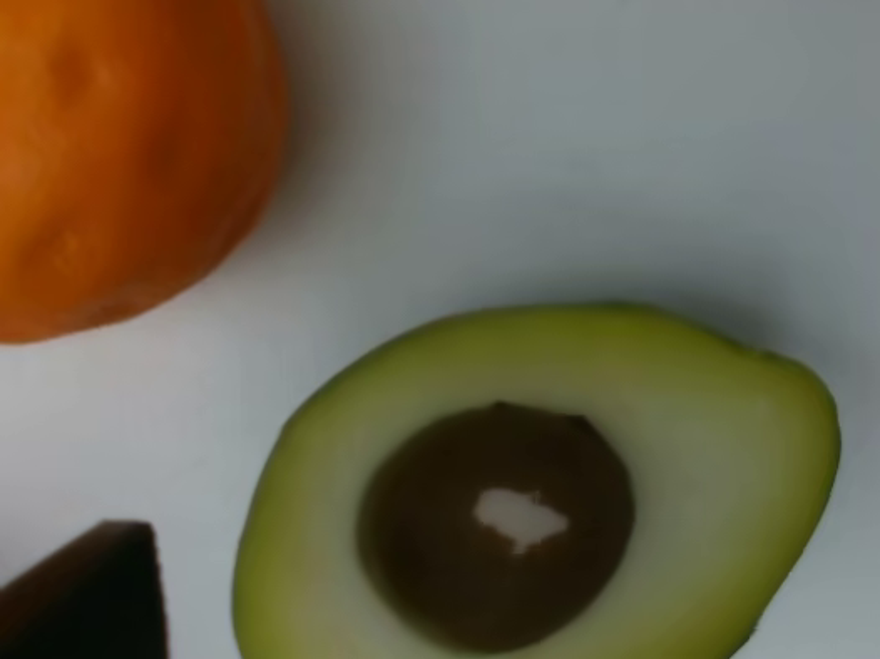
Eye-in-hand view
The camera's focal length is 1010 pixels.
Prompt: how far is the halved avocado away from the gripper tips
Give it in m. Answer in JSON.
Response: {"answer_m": 0.021}

